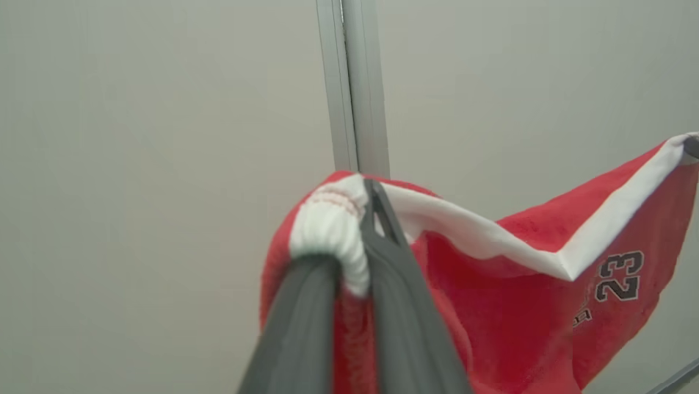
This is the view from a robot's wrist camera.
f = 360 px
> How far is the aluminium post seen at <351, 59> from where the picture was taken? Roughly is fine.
I'd estimate 381 millimeters.
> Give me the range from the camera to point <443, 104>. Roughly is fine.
It's about 420 millimeters away.
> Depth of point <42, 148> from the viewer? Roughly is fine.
289 millimeters.
